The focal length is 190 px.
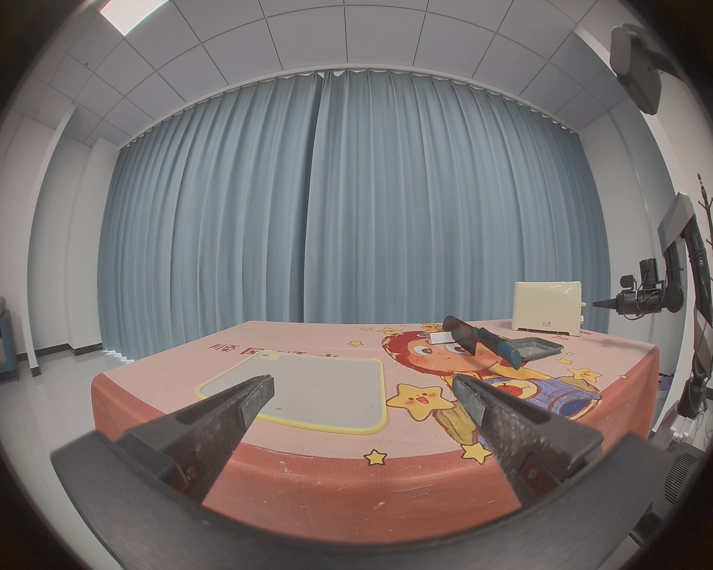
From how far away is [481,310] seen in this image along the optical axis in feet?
3.936

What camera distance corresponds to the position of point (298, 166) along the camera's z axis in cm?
118.1

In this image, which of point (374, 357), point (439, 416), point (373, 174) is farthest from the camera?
point (373, 174)

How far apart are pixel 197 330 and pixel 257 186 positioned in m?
1.195

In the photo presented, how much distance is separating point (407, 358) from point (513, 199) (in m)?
1.604

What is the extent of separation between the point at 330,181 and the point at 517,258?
1.475 metres

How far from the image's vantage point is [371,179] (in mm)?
1181

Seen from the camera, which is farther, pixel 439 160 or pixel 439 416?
pixel 439 160

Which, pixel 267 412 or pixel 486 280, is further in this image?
pixel 486 280

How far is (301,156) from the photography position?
1181 mm

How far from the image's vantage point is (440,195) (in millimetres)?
1203

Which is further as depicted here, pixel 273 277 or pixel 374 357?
pixel 273 277

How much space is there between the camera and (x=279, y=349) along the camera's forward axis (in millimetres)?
410

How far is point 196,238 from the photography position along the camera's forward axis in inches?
48.17

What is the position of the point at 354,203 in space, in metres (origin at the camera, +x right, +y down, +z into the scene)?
(-0.013, -0.536, 1.215)

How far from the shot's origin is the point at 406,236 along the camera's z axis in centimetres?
119.9

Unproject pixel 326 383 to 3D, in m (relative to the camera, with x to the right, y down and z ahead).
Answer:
(-0.045, 0.148, 0.270)

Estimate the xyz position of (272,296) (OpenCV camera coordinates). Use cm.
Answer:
(-54.5, 7.6, 119.6)

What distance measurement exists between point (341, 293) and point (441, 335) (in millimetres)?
795

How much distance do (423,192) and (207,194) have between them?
64.05 inches

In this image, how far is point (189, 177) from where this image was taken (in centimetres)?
121.9

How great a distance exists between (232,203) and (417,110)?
164.7 cm

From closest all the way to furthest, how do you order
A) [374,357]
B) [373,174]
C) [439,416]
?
[439,416], [374,357], [373,174]
